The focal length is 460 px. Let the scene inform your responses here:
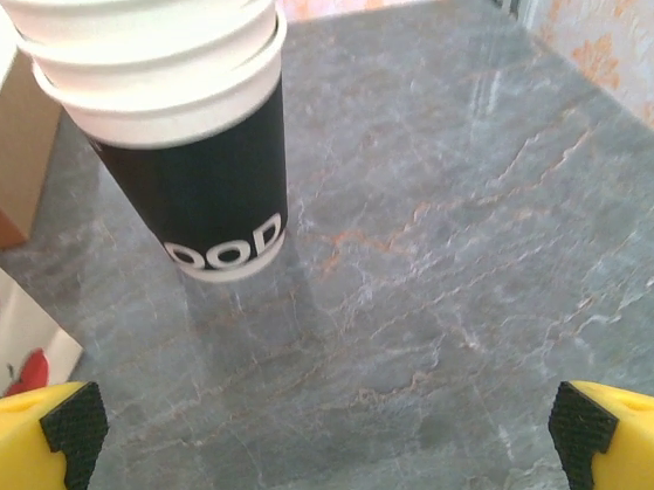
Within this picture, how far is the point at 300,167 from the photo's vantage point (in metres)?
0.277

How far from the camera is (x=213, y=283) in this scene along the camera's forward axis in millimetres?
226

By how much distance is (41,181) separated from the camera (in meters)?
0.279

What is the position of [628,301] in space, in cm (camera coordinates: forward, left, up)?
(20.5, -13.6, -2.5)

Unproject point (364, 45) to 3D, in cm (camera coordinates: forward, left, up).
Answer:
(37.2, -3.1, 16.5)

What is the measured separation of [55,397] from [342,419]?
0.119 meters

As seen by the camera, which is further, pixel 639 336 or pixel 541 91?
pixel 541 91

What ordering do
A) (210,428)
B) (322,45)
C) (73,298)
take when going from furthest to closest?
(322,45), (73,298), (210,428)

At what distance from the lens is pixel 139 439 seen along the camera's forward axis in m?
0.179

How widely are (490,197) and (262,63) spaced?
15.7cm

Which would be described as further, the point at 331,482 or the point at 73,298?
the point at 73,298

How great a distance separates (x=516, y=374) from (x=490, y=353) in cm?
1.3

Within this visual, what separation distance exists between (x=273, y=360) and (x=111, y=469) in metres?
0.072

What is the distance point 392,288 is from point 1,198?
8.02 inches

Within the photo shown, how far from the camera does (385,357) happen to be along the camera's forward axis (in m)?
0.195

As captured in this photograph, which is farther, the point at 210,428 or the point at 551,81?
the point at 551,81

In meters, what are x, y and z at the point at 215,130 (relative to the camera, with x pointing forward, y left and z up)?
(0.151, 0.037, 0.038)

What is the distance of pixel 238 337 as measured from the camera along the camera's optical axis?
8.10 inches

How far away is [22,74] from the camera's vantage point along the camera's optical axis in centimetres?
28.3

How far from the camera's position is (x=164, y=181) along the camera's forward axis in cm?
16.3

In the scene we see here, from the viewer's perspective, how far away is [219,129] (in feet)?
0.497

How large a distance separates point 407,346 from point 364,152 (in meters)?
0.132

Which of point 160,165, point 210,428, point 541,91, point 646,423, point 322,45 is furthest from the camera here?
point 322,45
